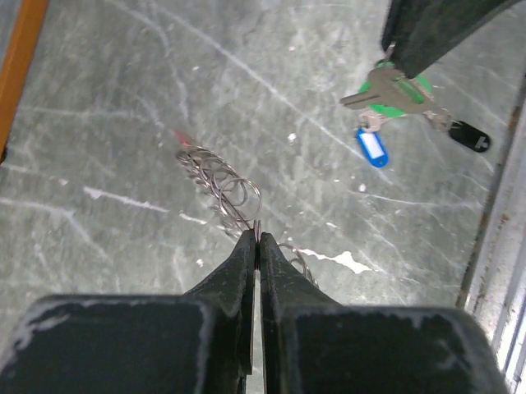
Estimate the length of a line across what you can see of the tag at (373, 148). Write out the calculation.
Real size ~ 4.2 cm
Edge pixels: (365, 131), (382, 167)
Apparent size = sqrt((382 - 365)**2 + (167 - 131)**2) = 40 px
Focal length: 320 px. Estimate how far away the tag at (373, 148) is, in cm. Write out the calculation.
Distance = focal length * real size / apparent size = 320 * 4.2 / 40 = 33.6 cm
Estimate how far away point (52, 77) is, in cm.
35.9
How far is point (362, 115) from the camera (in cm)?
35.0
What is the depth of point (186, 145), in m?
0.36
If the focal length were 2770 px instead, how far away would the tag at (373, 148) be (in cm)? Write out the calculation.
Distance = focal length * real size / apparent size = 2770 * 4.2 / 40 = 290.9 cm
